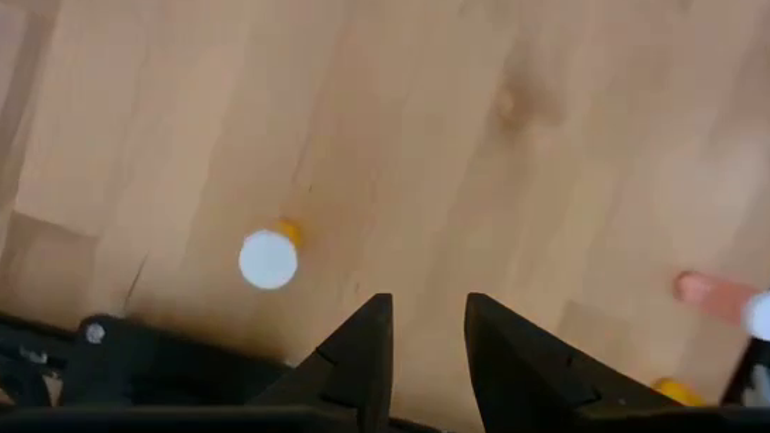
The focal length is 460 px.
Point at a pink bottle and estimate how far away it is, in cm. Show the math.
Pixel: (766, 310)
Endpoints: (732, 323), (741, 283)
Size in the image = √((741 - 732)² + (323 - 283)²) = 41 px
True size ≈ 2.4 cm
Depth = focal length × true size / size in the image = 460 × 2.4 / 41 = 26.9 cm
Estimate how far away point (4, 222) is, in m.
0.253
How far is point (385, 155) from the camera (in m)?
0.269
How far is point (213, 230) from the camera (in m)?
0.267
